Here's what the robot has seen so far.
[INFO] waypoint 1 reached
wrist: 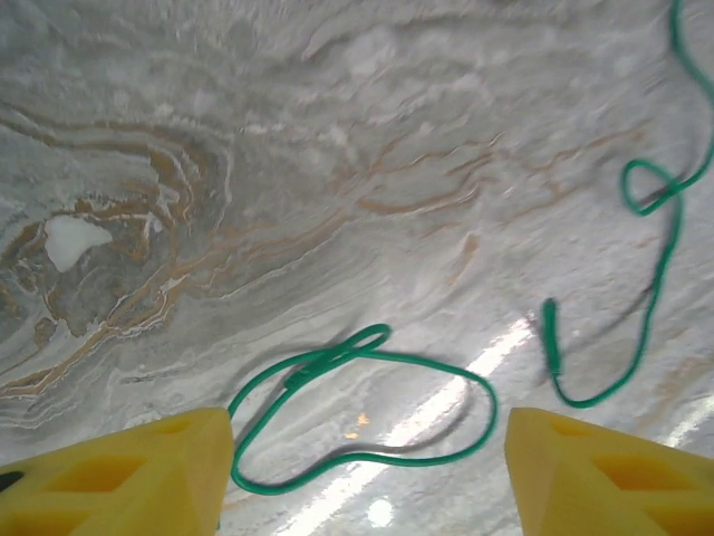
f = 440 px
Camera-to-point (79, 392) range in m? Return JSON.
{"result_m": 0.155}
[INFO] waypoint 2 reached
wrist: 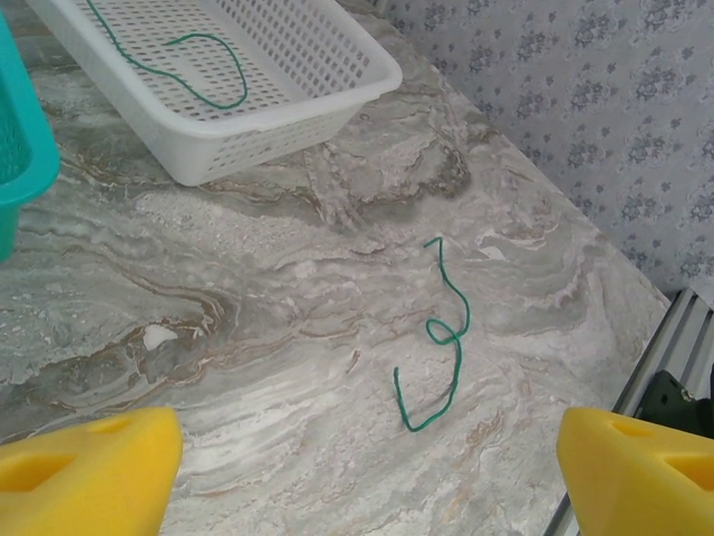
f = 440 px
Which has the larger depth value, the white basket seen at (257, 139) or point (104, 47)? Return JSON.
{"result": "white basket seen at (257, 139)"}
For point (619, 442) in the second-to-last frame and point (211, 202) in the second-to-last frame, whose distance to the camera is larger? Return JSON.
{"result": "point (211, 202) in the second-to-last frame"}
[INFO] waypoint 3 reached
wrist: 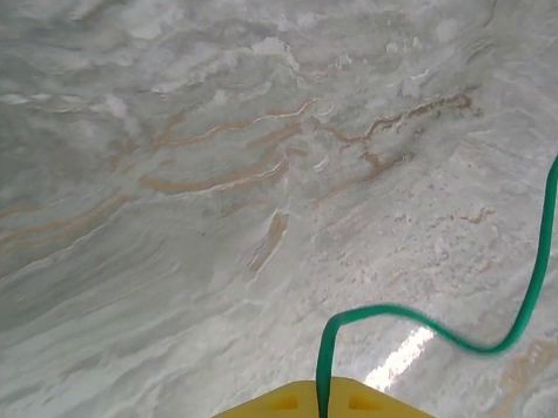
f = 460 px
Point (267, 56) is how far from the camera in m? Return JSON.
{"result_m": 0.178}
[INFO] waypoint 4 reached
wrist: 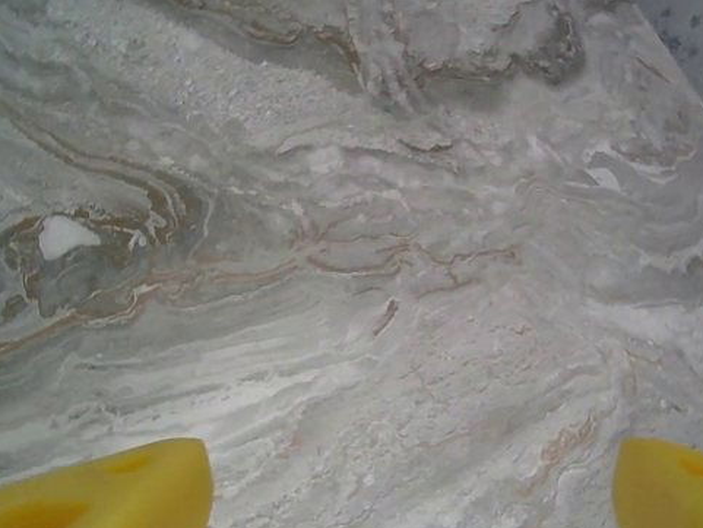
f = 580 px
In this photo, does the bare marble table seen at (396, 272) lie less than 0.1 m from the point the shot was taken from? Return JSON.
{"result": false}
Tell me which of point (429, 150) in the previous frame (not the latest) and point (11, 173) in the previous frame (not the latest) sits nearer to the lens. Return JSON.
{"result": "point (11, 173) in the previous frame (not the latest)"}
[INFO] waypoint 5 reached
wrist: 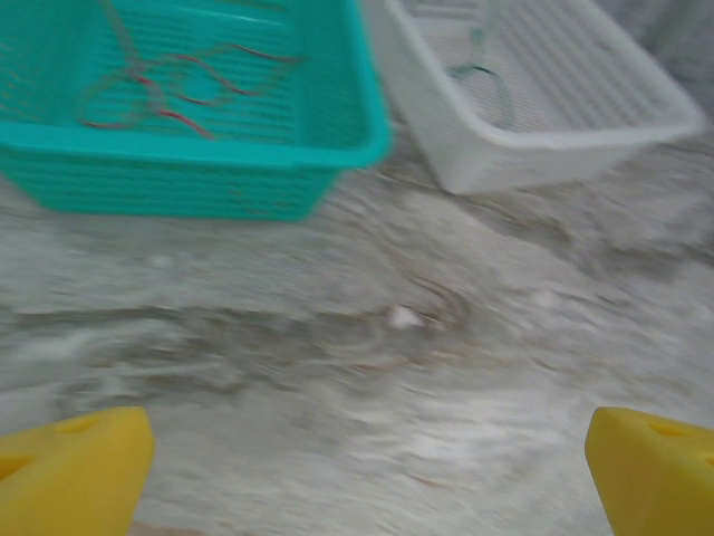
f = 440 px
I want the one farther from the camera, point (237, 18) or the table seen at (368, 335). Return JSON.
{"result": "point (237, 18)"}
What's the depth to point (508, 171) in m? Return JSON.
{"result_m": 0.371}
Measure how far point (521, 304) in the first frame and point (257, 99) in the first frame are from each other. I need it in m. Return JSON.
{"result_m": 0.136}
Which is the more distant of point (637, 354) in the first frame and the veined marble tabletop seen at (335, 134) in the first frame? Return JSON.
{"result": "point (637, 354) in the first frame"}
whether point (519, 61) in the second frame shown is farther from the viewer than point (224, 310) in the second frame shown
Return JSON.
{"result": true}
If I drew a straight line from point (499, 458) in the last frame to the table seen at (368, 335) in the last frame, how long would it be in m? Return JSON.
{"result_m": 0.118}
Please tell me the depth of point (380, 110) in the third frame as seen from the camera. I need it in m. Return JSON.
{"result_m": 0.185}
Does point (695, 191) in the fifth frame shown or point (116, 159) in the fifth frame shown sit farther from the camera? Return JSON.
{"result": "point (695, 191) in the fifth frame shown"}
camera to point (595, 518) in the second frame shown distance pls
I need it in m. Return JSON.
{"result_m": 0.080}
